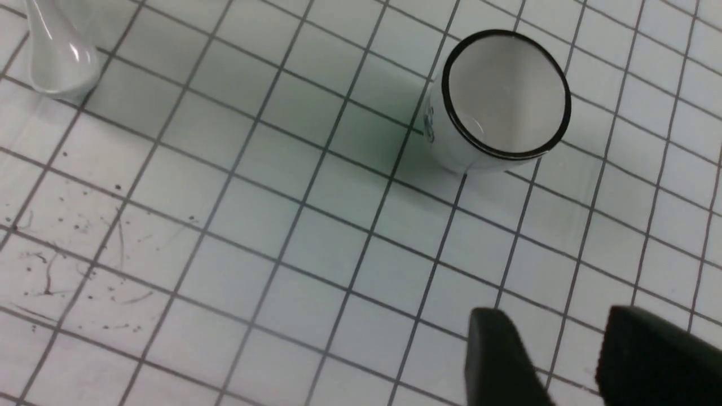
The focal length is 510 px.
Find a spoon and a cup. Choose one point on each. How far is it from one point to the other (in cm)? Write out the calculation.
Spoon: at (64, 68), depth: about 31.2 cm
Cup: at (497, 111), depth: about 32.9 cm
Offset across the image: about 26.9 cm
Depth offset = 32.9 - 31.2 = 1.7 cm
Total distance = sqrt(offset across the image^2 + depth offset^2) = sqrt(26.9^2 + 1.7^2) = 27.0 cm
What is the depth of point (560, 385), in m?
0.335
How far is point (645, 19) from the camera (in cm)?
42.5
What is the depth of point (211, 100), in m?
0.328
